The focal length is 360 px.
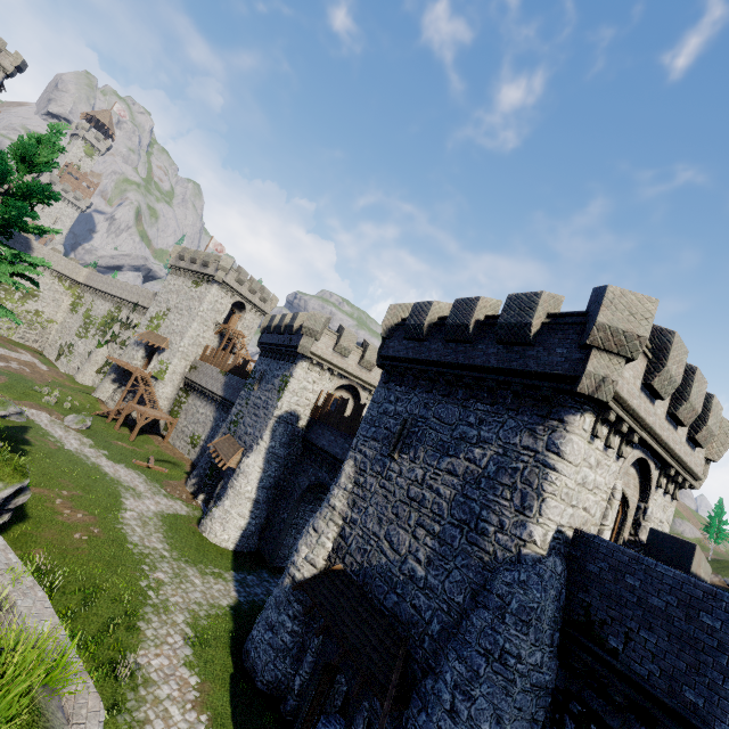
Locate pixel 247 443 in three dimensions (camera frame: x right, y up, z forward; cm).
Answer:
(-883, -599, 2756)

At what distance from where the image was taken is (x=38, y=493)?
20.8 metres

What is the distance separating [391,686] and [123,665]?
942cm

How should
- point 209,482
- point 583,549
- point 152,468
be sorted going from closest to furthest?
point 583,549 → point 209,482 → point 152,468

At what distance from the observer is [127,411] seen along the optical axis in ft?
127

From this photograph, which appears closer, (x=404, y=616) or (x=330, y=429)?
(x=404, y=616)

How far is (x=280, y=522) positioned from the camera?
25578 millimetres

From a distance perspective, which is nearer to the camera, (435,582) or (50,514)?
(435,582)

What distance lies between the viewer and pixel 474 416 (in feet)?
42.9

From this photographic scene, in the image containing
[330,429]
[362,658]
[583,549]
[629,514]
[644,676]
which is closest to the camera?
[644,676]

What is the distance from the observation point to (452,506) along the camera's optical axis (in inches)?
478

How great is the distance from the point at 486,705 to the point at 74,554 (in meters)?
18.5

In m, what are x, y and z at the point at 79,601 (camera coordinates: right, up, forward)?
(-11.28, -9.39, 14.41)

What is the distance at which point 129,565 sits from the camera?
17969 mm

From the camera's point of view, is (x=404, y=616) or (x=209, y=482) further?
(x=209, y=482)

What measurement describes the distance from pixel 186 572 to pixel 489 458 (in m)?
17.5

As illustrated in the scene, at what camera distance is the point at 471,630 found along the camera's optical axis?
9828 mm

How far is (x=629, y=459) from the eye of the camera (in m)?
12.1

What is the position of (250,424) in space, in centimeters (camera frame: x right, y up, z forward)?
(-908, -474, 2891)

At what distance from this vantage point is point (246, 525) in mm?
24875

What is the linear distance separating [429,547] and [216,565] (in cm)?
1548

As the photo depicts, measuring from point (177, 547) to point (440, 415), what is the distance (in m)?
18.1

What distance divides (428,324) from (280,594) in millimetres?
13359
